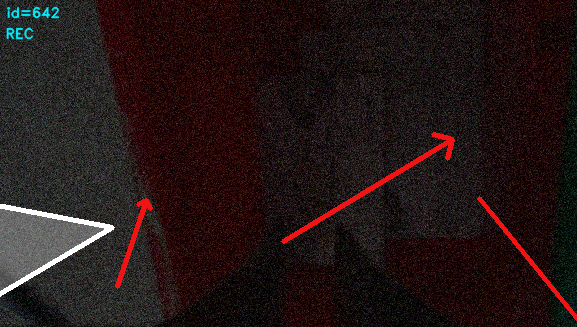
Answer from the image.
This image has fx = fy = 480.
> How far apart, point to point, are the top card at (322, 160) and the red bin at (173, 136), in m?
0.073 metres.
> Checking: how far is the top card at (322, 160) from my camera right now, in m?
0.203 metres.
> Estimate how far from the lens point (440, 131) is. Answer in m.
0.187 metres.
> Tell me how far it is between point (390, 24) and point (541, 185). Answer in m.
0.090 metres.
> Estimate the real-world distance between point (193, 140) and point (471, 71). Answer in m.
0.105 metres.
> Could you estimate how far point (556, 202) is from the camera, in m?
0.117 metres.
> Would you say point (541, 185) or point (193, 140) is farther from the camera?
Point (193, 140).
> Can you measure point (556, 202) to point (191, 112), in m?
0.112 metres.
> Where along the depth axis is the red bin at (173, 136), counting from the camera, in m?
0.151 metres.
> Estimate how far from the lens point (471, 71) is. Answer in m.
0.178 metres.
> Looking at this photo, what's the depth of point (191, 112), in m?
0.160 metres.
